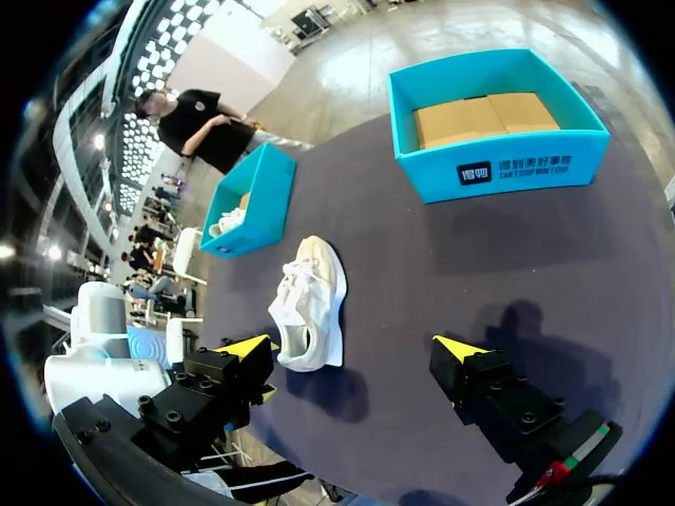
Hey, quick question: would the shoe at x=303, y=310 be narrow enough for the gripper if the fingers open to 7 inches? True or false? True.
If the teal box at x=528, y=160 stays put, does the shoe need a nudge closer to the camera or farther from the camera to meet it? closer
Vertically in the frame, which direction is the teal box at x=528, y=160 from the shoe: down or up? up
